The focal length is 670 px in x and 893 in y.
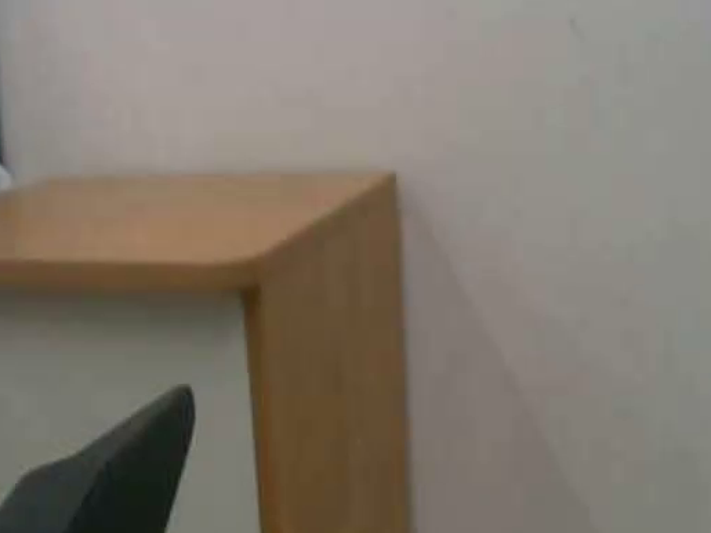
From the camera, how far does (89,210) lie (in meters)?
0.59

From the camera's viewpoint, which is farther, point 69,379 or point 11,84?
point 11,84

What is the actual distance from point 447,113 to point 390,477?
28.8 centimetres

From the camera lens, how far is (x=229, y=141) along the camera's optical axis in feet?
2.52

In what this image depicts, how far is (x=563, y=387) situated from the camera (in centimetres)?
69.5

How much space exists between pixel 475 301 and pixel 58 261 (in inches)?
16.84

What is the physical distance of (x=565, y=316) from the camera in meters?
0.68

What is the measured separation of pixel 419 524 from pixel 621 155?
0.39 meters

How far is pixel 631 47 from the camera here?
0.62 meters

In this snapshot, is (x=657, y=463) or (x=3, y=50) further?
(x=3, y=50)

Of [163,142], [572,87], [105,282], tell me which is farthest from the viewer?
[163,142]

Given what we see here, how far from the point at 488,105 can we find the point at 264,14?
24.8 cm

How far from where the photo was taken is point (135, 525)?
0.11 metres

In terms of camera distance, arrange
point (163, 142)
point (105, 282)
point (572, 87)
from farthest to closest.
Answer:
point (163, 142) → point (572, 87) → point (105, 282)

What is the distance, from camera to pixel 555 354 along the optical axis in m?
0.69

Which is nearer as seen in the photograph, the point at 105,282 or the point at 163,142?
the point at 105,282

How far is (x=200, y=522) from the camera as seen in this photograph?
0.45m

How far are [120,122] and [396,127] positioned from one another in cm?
32.8

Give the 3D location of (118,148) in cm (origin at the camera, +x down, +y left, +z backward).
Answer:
(-10.2, 27.4, -81.2)

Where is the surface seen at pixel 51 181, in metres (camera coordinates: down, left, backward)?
(-0.070, 0.340, -0.791)

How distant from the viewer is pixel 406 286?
73.3 centimetres

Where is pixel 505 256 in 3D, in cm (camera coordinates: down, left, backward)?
(-0.8, -15.8, -69.3)
